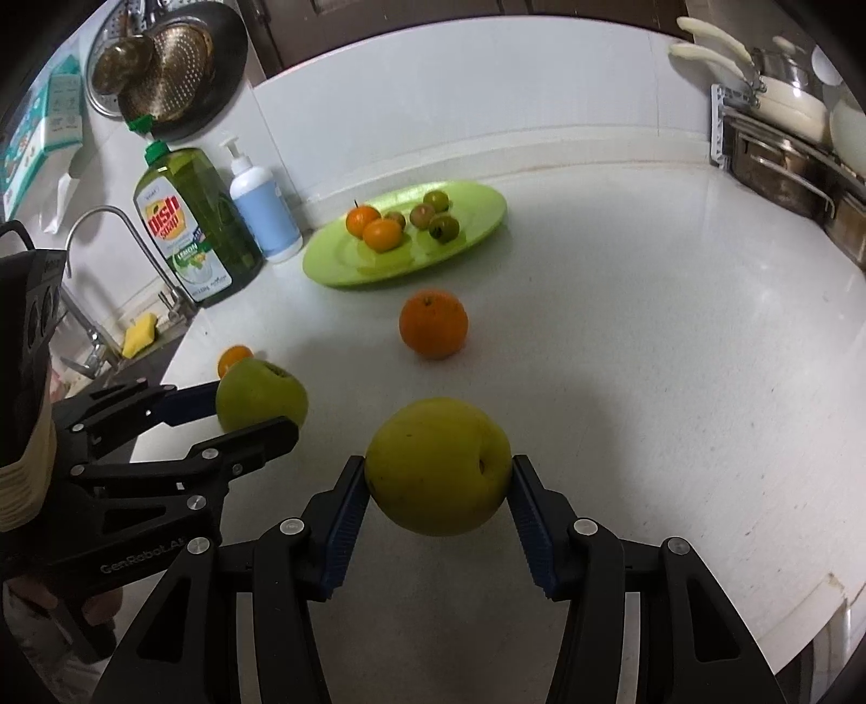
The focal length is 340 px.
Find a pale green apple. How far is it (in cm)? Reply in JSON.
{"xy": [437, 468], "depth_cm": 9.6}
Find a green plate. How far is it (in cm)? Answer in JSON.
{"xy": [338, 258], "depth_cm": 33.0}
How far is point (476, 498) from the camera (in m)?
0.097
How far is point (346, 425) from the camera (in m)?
0.194
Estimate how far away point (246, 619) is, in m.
0.122
